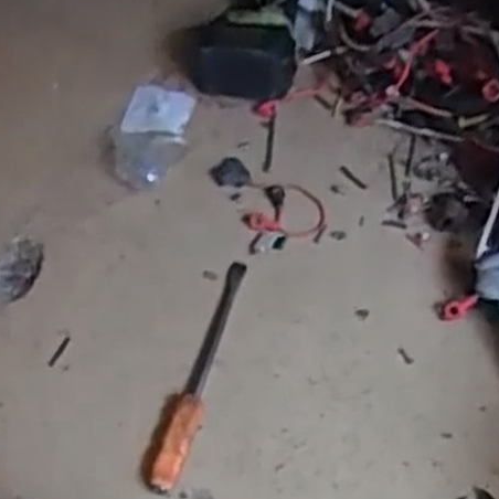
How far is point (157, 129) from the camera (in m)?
0.984
